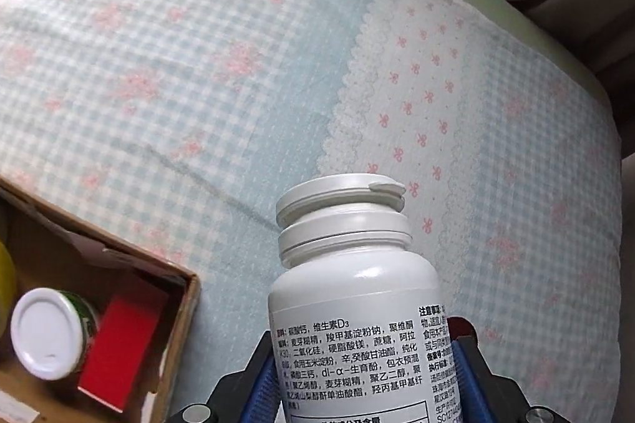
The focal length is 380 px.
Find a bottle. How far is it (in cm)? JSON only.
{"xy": [370, 364], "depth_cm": 8.1}
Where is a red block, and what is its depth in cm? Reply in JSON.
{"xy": [120, 357], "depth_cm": 23.5}
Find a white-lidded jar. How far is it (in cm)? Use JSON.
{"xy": [48, 332], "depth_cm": 20.4}
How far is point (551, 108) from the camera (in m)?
0.510
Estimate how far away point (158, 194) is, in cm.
29.8
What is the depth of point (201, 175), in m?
0.315
